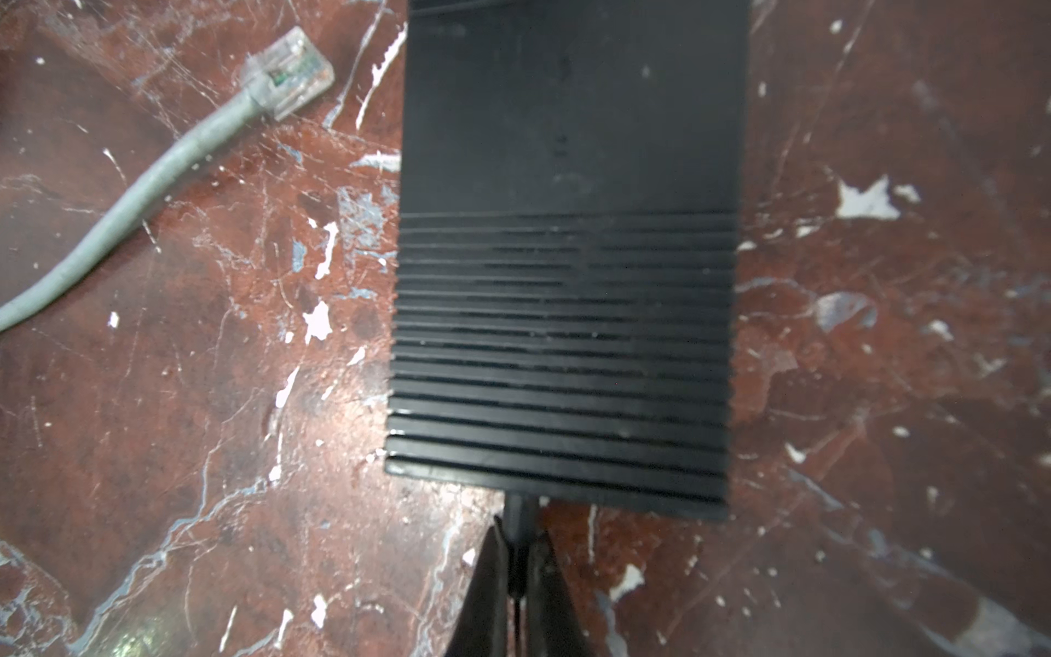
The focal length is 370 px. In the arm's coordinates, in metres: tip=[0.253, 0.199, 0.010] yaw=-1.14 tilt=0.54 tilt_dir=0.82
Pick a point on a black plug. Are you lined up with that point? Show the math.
Black plug: at (520, 508)
Spot straight below the gripper: (512, 532)
Gap right in the image ~ 0.005 m
Gap up in the image ~ 0.012 m
Image right, in the arm's axes = (cos(yaw), sin(yaw)) = (cos(-1.14), sin(-1.14)) = (0.418, -0.909)
Image up, in the arm's axes = (-sin(yaw), cos(yaw)) = (0.909, 0.418)
Move = gap right * image right + gap up * image up = 0.005 * (0.418, -0.909) + 0.012 * (0.909, 0.418) = (0.013, 0.000) m
New position = tip + move = (0.253, 0.199) + (0.013, 0.000) = (0.266, 0.199) m
Length of the move = sqrt(0.013**2 + 0.000**2) = 0.013 m
Lined up (within 0.02 m)? 0.013 < 0.02, so yes
